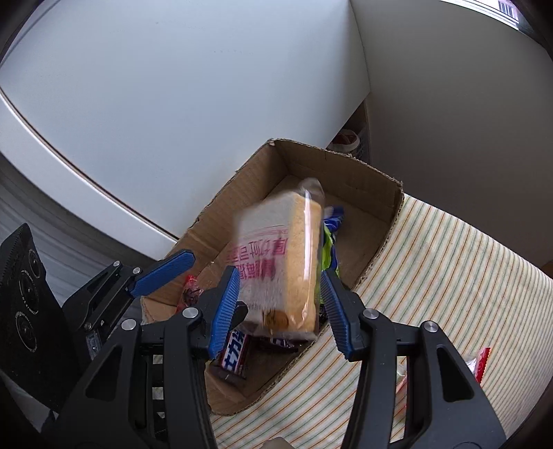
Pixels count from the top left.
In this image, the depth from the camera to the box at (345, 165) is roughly 18.5 centimetres.
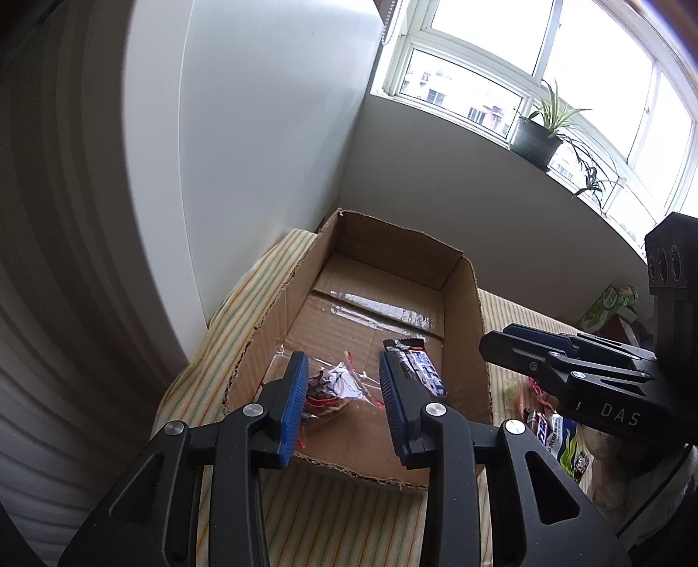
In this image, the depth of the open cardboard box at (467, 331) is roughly 23.4 centimetres.
